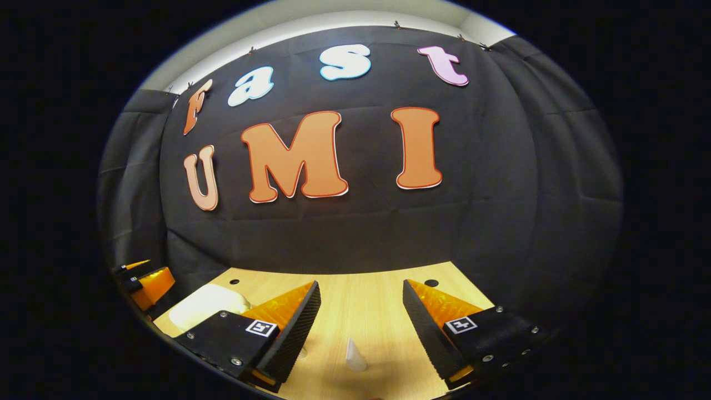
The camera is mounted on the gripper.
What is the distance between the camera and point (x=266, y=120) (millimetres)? It's 489 millimetres away.
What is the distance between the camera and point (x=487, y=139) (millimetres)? It's 507 millimetres away.
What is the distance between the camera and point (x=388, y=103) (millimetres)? It's 481 millimetres away.
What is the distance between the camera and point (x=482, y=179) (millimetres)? It's 556 millimetres away.
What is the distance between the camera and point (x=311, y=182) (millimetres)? It's 552 millimetres away.
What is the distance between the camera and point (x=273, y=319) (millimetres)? It's 78 millimetres away.
